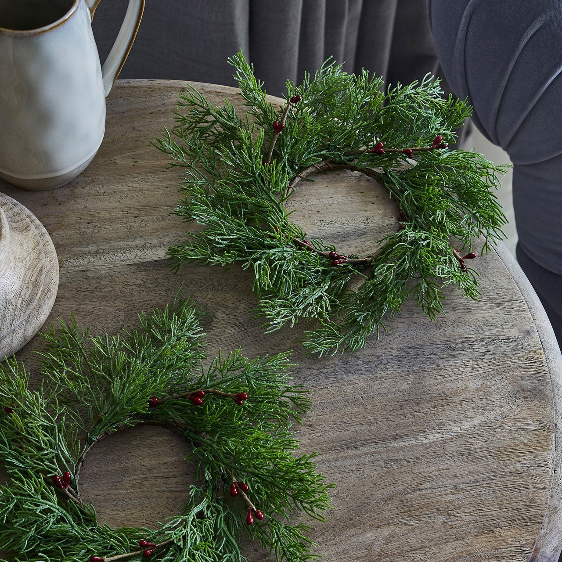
The object referred to as the berry cluster at x=200, y=396 is roughly 6.8 cm long.
Looking at the pine candle ring wreath at x=326, y=142 and the brown vine stem at x=240, y=491, what sits nearer the lens is the brown vine stem.
The width across the pine candle ring wreath at x=326, y=142 works out to 29.6 cm.
